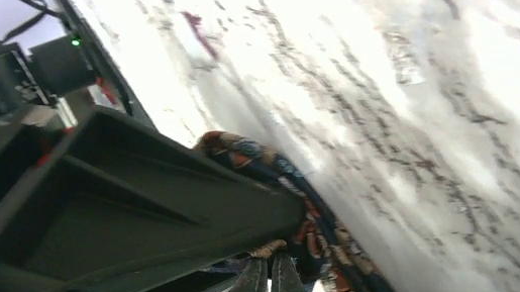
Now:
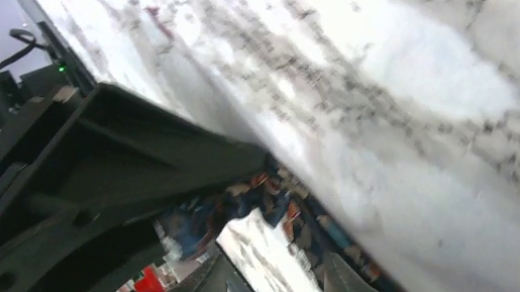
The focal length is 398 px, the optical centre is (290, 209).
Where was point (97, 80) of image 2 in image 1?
[115, 63]
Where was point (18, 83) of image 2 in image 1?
[28, 56]
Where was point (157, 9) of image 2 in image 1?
[198, 18]
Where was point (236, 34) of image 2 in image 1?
[324, 91]
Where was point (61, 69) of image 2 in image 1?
[74, 42]
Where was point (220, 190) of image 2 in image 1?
moved
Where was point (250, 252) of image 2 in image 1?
out of view
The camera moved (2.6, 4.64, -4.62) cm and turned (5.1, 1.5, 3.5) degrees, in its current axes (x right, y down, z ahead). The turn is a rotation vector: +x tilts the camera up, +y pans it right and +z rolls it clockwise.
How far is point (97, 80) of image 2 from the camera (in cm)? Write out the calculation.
In image 1: (115, 63)
Lens distortion: small
Corrected for the turn = (115, 63) rotated by (-5.1, -1.5, -3.5) degrees = (100, 111)
Shift in y = 111 - 80 = 31 px
Pixels from centre = 111 - 209 = -98 px
Depth = (focal length · move down - pixels from centre · move ahead) / shift = (398 · 4.64 - (-98) · (-4.62)) / 31 = (1846.72 - 452.76) / 31 = 1393.96 / 31 = 45.0 cm
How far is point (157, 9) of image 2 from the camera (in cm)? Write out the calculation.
In image 1: (198, 18)
Lens distortion: small
Corrected for the turn = (198, 18) rotated by (-5.1, -1.5, -3.5) degrees = (180, 65)
Shift in y = 65 - 9 = 56 px
Pixels from centre = 65 - 209 = -144 px
Depth = (focal length · move down - pixels from centre · move ahead) / shift = (398 · 4.64 - (-144) · (-4.62)) / 56 = (1846.72 - 665.28) / 56 = 1181.44 / 56 = 21.1 cm
